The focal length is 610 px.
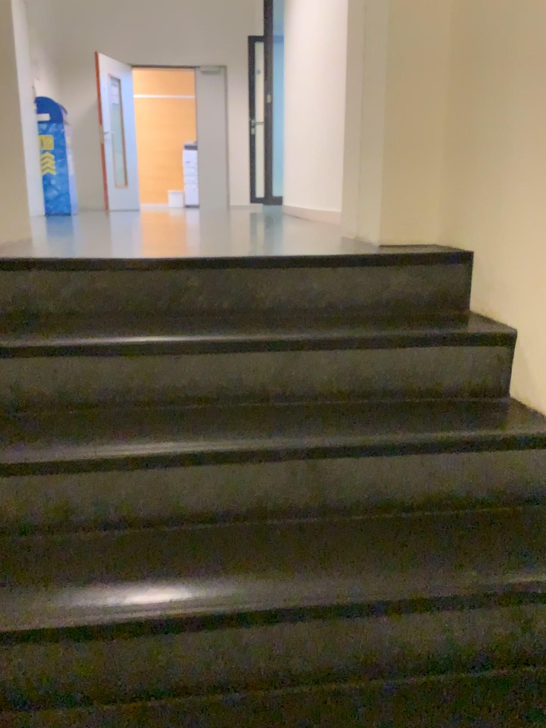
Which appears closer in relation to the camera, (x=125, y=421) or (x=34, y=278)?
(x=125, y=421)

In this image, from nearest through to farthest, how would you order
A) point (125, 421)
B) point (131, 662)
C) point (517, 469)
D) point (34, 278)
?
point (131, 662), point (517, 469), point (125, 421), point (34, 278)

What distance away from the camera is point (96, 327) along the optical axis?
1.61m

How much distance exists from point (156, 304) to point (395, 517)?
0.83 metres

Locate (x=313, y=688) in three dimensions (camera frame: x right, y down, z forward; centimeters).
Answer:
(7, 57, 104)

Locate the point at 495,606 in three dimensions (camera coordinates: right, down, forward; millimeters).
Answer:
(390, 436, 1067)

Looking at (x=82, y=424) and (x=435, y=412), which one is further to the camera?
(x=435, y=412)

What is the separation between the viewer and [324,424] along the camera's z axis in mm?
1419

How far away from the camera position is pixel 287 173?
4.14 meters

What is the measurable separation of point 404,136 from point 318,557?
1.37 metres

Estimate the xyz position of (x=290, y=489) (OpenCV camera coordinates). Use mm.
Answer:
(37, 273, 1251)

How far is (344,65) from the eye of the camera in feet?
11.2

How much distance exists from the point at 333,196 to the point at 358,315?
7.96ft

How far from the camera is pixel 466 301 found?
5.70 ft

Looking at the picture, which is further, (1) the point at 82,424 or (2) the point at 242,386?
(2) the point at 242,386

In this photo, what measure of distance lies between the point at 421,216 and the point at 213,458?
3.71 ft

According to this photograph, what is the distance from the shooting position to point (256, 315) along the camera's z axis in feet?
5.42

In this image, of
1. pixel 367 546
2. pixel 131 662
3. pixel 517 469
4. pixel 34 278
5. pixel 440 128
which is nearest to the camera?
pixel 131 662

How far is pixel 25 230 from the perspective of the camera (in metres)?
2.23

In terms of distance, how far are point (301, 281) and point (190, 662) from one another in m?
1.03

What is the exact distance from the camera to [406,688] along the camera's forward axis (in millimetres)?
1044

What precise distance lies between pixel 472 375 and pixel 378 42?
113 centimetres

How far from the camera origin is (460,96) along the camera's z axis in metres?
1.73
